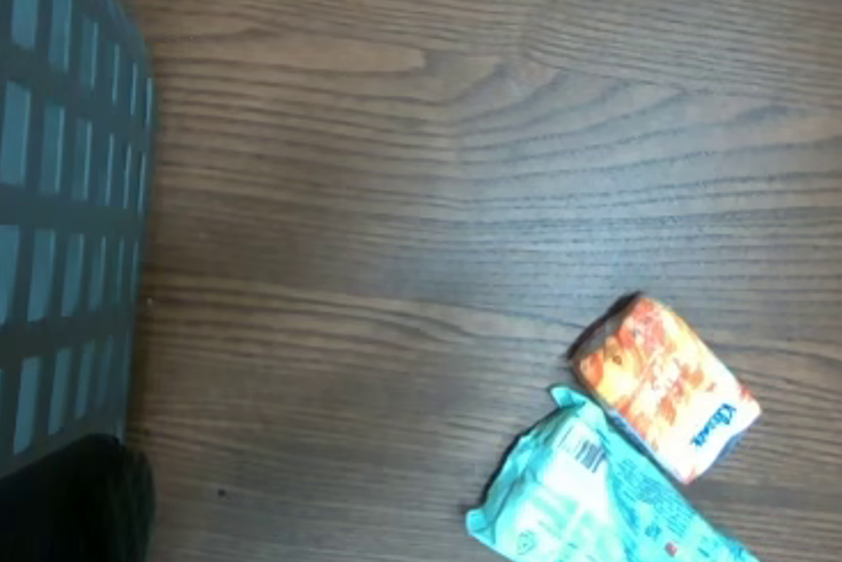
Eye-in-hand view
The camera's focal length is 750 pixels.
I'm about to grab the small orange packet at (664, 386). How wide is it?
about 51 mm
